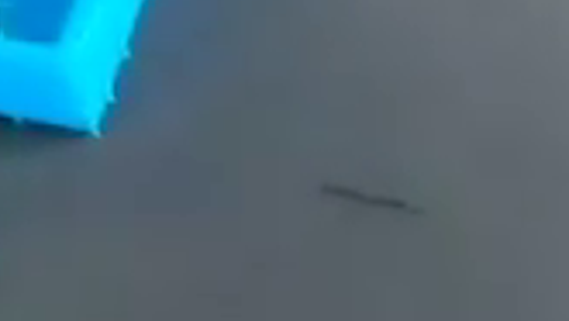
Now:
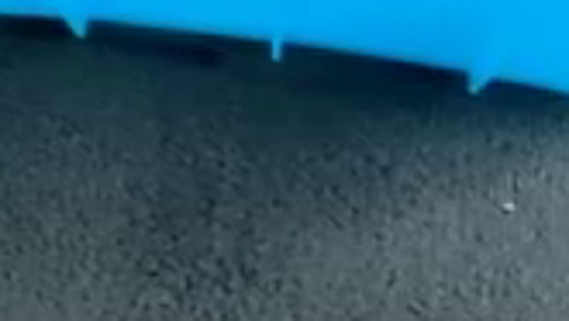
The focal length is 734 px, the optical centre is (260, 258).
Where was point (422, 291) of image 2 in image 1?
out of view
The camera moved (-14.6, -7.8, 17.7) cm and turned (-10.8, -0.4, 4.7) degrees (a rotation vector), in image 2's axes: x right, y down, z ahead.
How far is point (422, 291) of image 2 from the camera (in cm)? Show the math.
Match in image 1: out of view, so can't triangulate
Estimated depth ≈ 11.9 cm
